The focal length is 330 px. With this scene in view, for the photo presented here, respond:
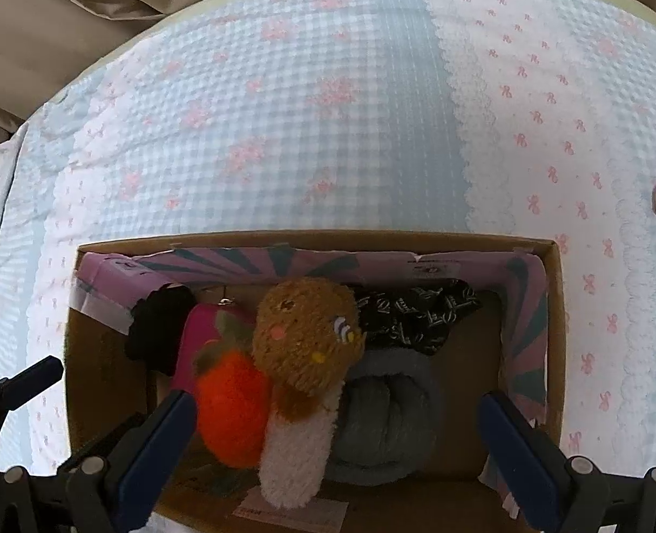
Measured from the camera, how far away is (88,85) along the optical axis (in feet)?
1.652

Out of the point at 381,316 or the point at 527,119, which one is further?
the point at 527,119

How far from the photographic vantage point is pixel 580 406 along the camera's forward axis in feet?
0.585

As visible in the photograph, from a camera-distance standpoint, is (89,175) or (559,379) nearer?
(559,379)

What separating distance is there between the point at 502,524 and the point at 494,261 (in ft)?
0.499

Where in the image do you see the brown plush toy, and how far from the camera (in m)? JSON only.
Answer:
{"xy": [305, 341], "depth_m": 0.154}

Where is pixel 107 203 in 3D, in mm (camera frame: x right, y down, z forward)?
(-286, -88, 357)

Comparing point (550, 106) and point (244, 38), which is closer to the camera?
point (550, 106)

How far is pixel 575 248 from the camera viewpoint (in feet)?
0.679

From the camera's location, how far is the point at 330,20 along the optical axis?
333 mm

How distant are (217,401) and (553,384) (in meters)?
0.172

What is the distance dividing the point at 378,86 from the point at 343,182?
114 millimetres

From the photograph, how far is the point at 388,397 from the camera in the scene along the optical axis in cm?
17.1

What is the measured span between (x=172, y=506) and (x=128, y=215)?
1.029ft

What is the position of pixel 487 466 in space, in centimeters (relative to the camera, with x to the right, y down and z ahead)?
(10.9, 13.3, 17.6)

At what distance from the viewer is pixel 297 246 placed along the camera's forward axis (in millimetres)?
168

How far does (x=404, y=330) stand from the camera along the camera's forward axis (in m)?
0.187

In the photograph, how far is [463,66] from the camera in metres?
0.271
